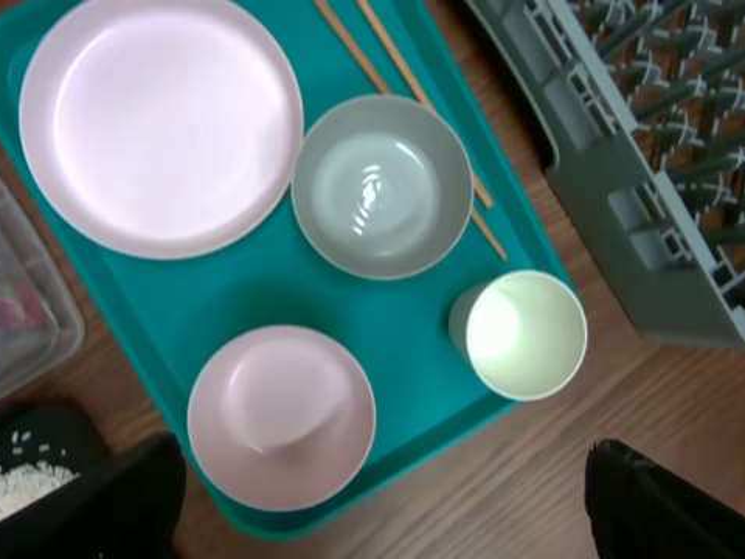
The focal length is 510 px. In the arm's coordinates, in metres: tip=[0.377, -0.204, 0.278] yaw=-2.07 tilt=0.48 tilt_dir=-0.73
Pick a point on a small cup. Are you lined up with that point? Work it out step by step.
Small cup: pixel (520, 336)
Where the gripper would land: (341, 328)
Error right in the image ≈ 0.123 m
Error up in the image ≈ -0.002 m
Image right, in the arm's axes = (cos(yaw), sin(yaw)) = (cos(-2.07), sin(-2.07)) = (-0.479, -0.878)
Image up, in the arm's axes = (-sin(yaw), cos(yaw)) = (0.878, -0.479)
Move = error right × image right + error up × image up = 0.123 × (-0.479, -0.878) + (-0.002) × (0.878, -0.479) = (-0.061, -0.107) m
Target = tip + move = (0.377, -0.204) + (-0.061, -0.107) = (0.316, -0.311) m
Distance to move = √((-0.061)² + (-0.107)²) = 0.123 m
Lined up (within 0.02 m)? 0.123 ≥ 0.02, so no
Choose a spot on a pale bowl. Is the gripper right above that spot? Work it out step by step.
Pale bowl: pixel (382, 185)
Where the gripper would land: (341, 328)
Error right in the image ≈ 0.029 m
Error up in the image ≈ 0.105 m
Image right, in the arm's axes = (cos(yaw), sin(yaw)) = (cos(-2.07), sin(-2.07)) = (-0.479, -0.878)
Image up, in the arm's axes = (-sin(yaw), cos(yaw)) = (0.878, -0.479)
Move = error right × image right + error up × image up = 0.029 × (-0.479, -0.878) + 0.105 × (0.878, -0.479) = (0.078, -0.076) m
Target = tip + move = (0.377, -0.204) + (0.078, -0.076) = (0.455, -0.280) m
Distance to move = √(0.078² + (-0.076)²) = 0.109 m
Lined up (within 0.02 m)? 0.109 ≥ 0.02, so no
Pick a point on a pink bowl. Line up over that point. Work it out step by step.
Pink bowl: pixel (283, 418)
Where the gripper would land: (341, 328)
Error right in the image ≈ -0.041 m
Error up in the image ≈ -0.065 m
Image right, in the arm's axes = (cos(yaw), sin(yaw)) = (cos(-2.07), sin(-2.07)) = (-0.479, -0.878)
Image up, in the arm's axes = (-sin(yaw), cos(yaw)) = (0.878, -0.479)
Move = error right × image right + error up × image up = -0.041 × (-0.479, -0.878) + (-0.065) × (0.878, -0.479) = (-0.037, 0.067) m
Target = tip + move = (0.377, -0.204) + (-0.037, 0.067) = (0.340, -0.137) m
Distance to move = √((-0.037)² + 0.067²) = 0.077 m
Lined up to begin with (within 0.02 m)? 0.077 ≥ 0.02, so no
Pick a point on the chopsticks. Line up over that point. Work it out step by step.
Chopsticks: pixel (410, 78)
Where the gripper would land: (341, 328)
Error right in the image ≈ 0.048 m
Error up in the image ≈ 0.185 m
Image right, in the arm's axes = (cos(yaw), sin(yaw)) = (cos(-2.07), sin(-2.07)) = (-0.479, -0.878)
Image up, in the arm's axes = (-sin(yaw), cos(yaw)) = (0.878, -0.479)
Move = error right × image right + error up × image up = 0.048 × (-0.479, -0.878) + 0.185 × (0.878, -0.479) = (0.139, -0.131) m
Target = tip + move = (0.377, -0.204) + (0.139, -0.131) = (0.516, -0.335) m
Distance to move = √(0.139² + (-0.131)²) = 0.191 m
Lined up to begin with (within 0.02 m)? 0.191 ≥ 0.02, so no
